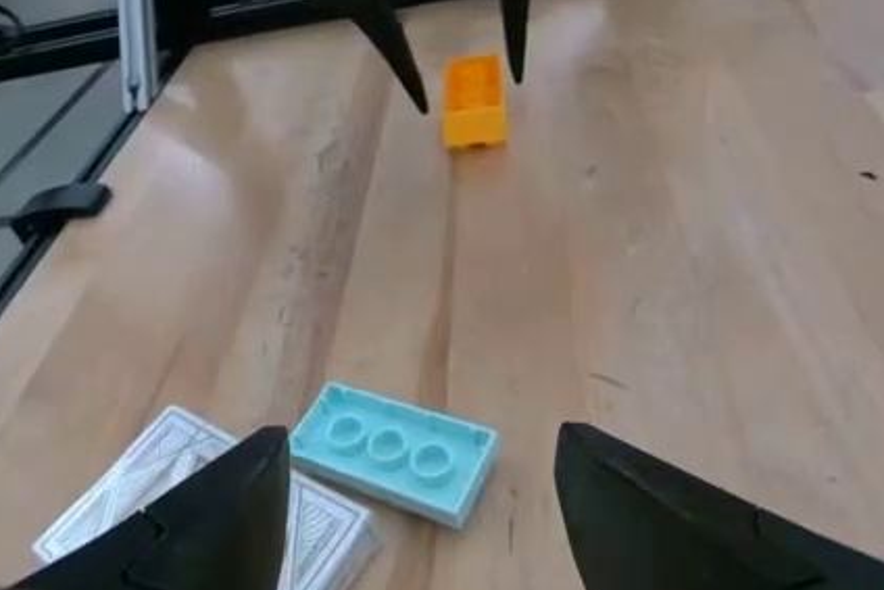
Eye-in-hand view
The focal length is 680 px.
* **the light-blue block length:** 6.6 cm
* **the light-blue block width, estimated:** 3.4 cm
